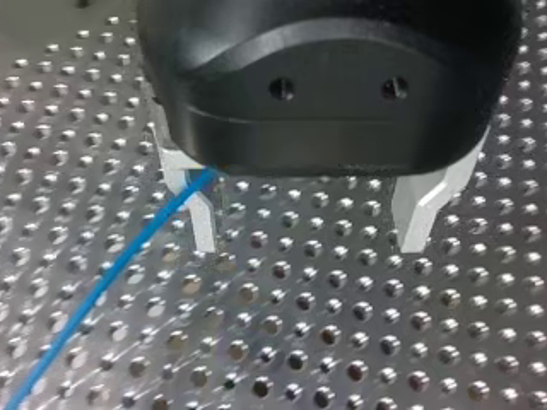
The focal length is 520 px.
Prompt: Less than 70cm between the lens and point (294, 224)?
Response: Yes

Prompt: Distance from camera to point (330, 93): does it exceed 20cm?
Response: No

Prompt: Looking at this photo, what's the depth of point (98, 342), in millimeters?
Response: Somewhere near 238mm.

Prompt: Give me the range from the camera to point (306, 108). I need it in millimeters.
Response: Roughly 83mm from the viewpoint.

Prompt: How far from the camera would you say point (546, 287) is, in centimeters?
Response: Roughly 26cm.

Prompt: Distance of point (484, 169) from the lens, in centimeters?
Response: Around 29cm.

